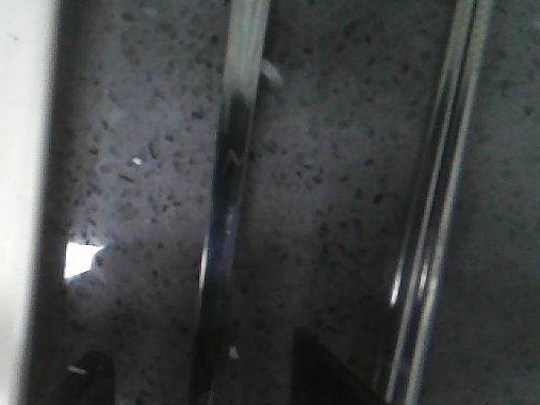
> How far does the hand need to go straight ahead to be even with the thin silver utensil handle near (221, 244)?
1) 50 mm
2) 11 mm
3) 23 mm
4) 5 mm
3
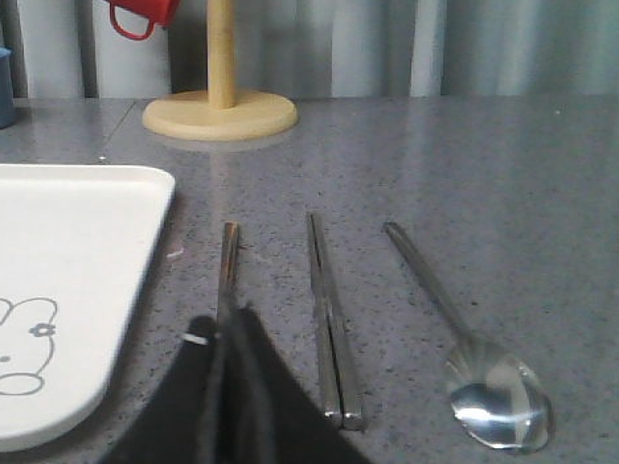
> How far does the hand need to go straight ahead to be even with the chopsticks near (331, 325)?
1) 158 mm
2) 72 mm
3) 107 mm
1
